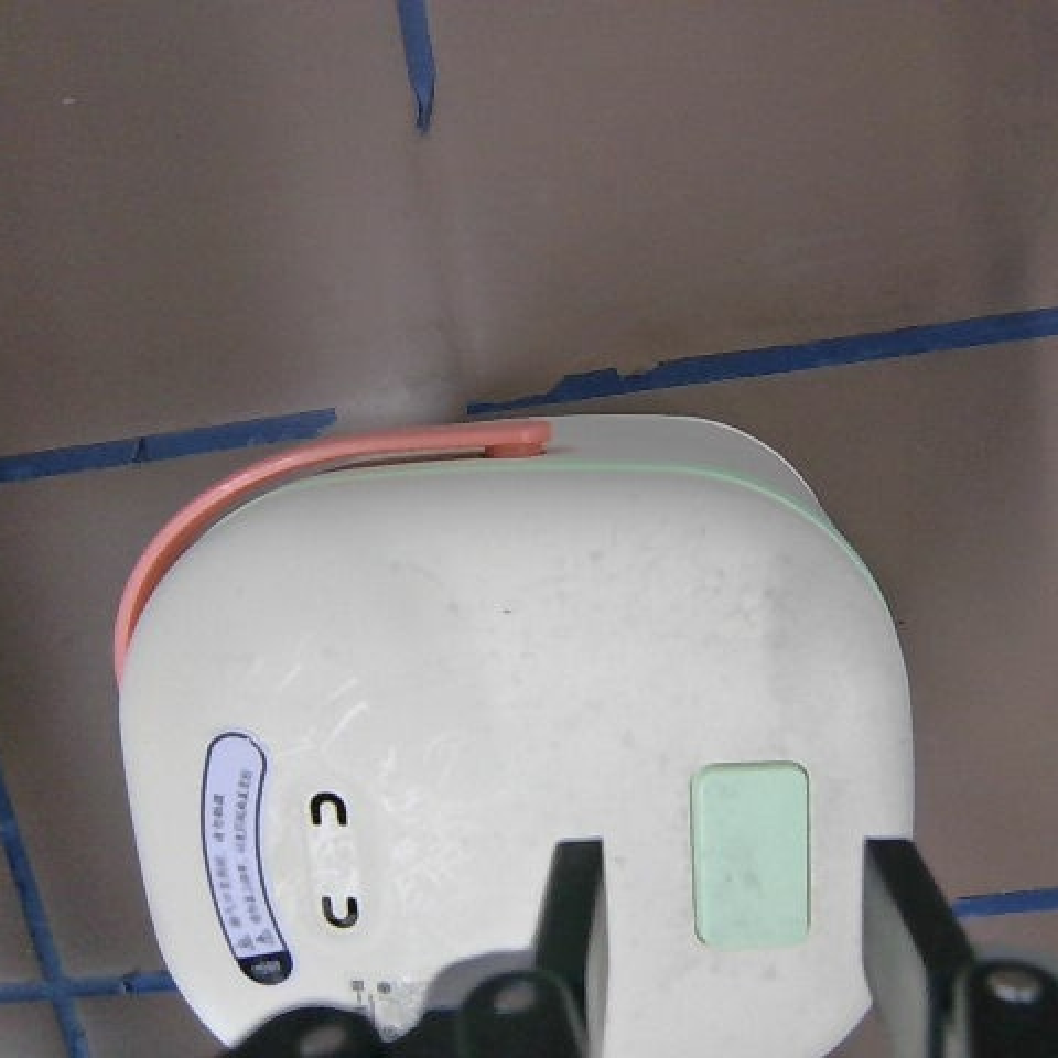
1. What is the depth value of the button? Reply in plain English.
Looks like 8.8 inches.
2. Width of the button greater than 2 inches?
no
